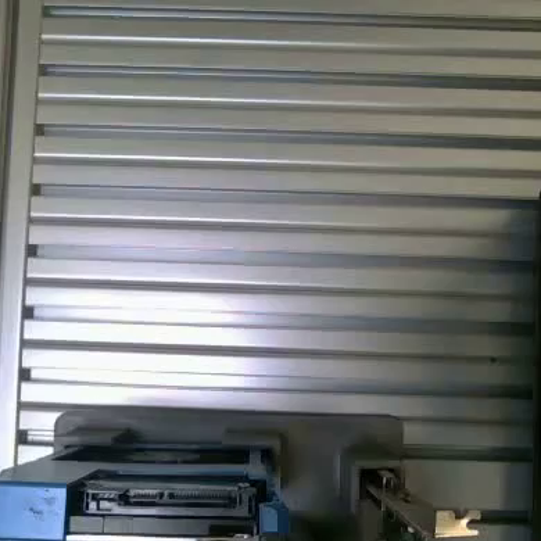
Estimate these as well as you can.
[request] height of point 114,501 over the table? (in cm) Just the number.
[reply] 15.7
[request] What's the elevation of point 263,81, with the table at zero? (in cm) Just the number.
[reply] 0.0
